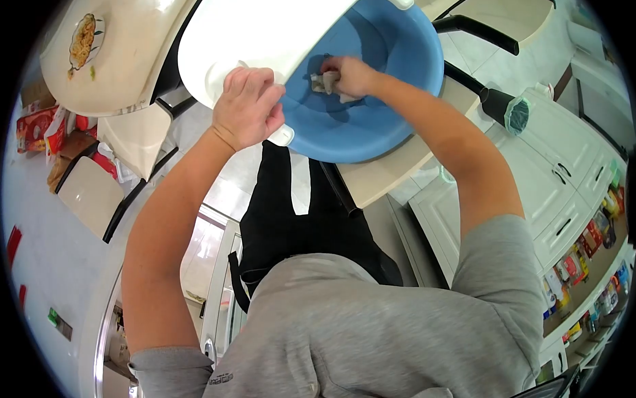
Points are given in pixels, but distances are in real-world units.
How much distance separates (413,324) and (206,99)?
408 mm

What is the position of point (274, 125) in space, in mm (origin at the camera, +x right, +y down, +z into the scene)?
(-68, -115, 308)

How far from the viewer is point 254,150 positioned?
3.650 feet

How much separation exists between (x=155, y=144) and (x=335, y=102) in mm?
694

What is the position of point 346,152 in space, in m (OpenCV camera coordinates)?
(0.053, -0.086, 0.381)

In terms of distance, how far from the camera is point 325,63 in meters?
0.368

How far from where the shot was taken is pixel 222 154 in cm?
28.8

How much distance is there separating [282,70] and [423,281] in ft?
3.023

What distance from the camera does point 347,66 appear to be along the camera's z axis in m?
0.326

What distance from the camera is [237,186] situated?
1298mm

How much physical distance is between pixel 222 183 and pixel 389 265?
115.9 centimetres

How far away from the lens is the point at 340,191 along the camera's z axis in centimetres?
46.3

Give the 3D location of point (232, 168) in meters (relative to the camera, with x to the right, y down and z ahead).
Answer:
(-0.540, -0.190, 1.236)

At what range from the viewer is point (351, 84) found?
1.119 feet

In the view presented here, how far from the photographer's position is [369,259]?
44.7cm

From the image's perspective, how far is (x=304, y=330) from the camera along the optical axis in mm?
188

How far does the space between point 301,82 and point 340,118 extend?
124mm

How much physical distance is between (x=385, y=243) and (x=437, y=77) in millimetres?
797
